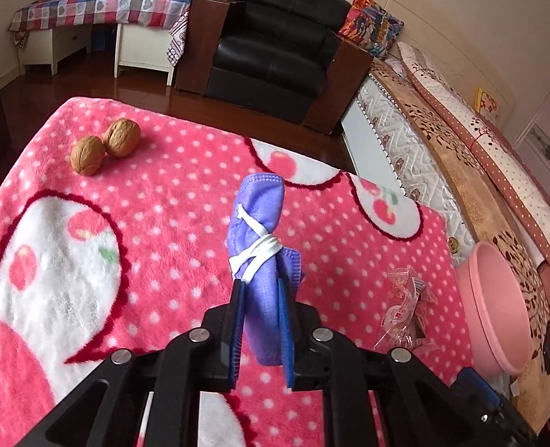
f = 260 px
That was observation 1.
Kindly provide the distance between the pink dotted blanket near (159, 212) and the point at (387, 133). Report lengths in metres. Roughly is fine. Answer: 0.94 meters
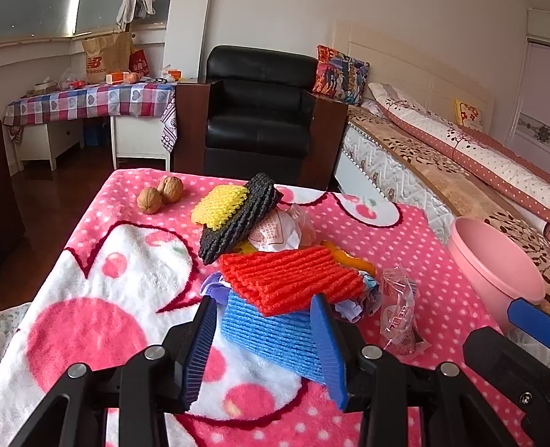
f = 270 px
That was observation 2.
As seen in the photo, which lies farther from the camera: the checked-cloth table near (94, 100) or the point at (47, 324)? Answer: the checked-cloth table near (94, 100)
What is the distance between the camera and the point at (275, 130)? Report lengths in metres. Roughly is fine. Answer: 1.37 meters
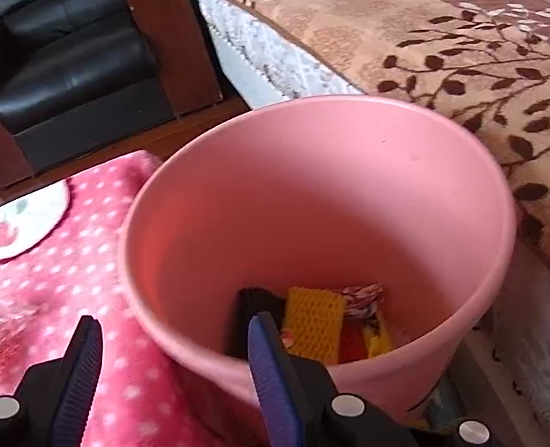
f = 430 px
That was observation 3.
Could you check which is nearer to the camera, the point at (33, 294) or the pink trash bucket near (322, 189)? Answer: the point at (33, 294)
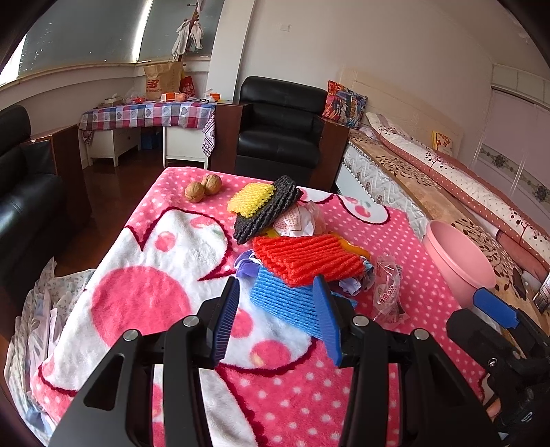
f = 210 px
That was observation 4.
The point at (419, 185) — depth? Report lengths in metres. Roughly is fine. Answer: 0.70 meters
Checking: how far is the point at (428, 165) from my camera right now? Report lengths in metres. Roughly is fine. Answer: 0.85 meters
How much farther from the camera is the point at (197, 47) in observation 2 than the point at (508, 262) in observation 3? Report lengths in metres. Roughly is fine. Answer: 1.39 meters
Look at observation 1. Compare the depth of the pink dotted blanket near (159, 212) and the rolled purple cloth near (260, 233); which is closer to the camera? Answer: the rolled purple cloth
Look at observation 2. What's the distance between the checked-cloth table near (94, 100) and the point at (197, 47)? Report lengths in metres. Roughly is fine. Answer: 0.83 meters
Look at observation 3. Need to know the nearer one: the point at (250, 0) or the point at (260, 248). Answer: the point at (260, 248)
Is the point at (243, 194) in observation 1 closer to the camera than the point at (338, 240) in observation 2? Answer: yes
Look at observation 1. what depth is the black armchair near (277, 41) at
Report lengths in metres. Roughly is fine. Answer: 1.17 meters
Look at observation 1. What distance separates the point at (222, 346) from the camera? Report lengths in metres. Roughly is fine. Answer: 0.08 meters
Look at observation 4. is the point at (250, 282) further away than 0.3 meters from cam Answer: no
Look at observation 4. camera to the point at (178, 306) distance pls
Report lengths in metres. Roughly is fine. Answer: 0.18 meters
